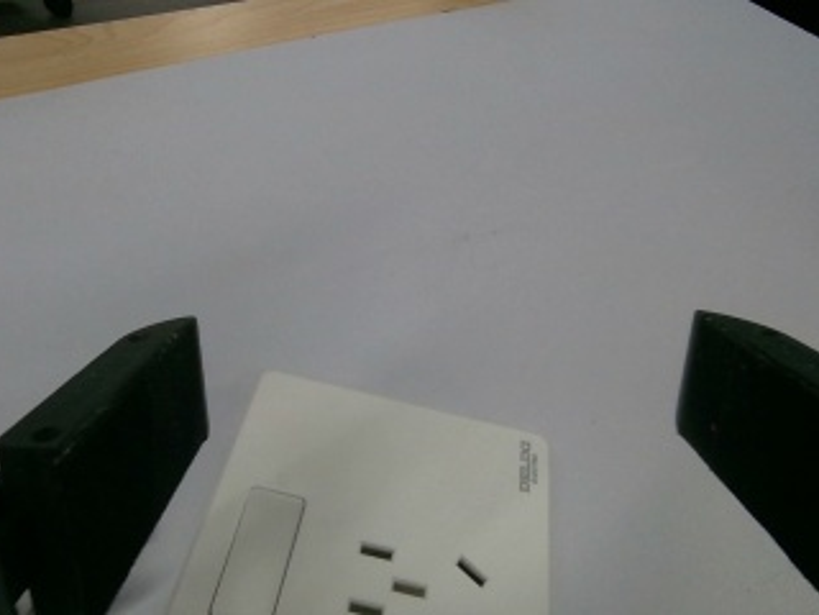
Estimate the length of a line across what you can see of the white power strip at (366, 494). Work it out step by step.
True size ≈ 8.5 cm
Opposite edges: (216, 494), (546, 494)
Size in the image = 546 − 216 = 330 px
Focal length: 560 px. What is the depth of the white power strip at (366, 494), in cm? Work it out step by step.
Depth = focal length × true size ÷ size in the image = 560 × 8.5 ÷ 330 = 14.4 cm
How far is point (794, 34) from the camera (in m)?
0.438
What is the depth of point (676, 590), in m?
0.161
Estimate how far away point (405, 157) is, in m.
0.269
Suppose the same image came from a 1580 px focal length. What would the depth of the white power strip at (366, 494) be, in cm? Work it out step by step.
Depth = focal length × true size ÷ size in the image = 1580 × 8.5 ÷ 330 = 40.7 cm
